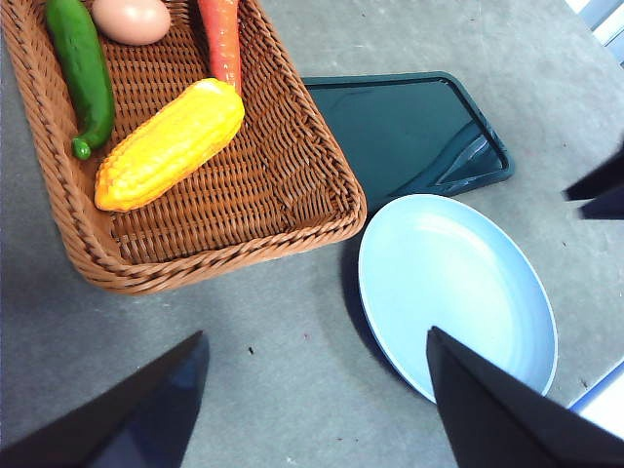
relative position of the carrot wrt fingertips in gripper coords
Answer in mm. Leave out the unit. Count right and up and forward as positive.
(-82, +93, +299)
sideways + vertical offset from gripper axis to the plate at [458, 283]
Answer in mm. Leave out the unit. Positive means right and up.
(+130, -118)
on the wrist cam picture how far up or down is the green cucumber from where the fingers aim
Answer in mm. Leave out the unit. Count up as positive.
+71
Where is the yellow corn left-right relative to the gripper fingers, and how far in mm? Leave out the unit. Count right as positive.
-100
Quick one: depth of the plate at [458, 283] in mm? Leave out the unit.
418
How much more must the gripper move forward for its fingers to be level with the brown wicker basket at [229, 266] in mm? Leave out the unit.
135
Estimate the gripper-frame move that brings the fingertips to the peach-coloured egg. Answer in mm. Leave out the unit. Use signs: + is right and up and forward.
(-150, +107, +286)
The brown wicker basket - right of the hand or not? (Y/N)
N
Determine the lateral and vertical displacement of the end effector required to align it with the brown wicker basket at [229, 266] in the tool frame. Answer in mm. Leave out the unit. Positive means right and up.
(-54, -39)
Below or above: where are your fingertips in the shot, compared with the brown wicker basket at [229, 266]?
below
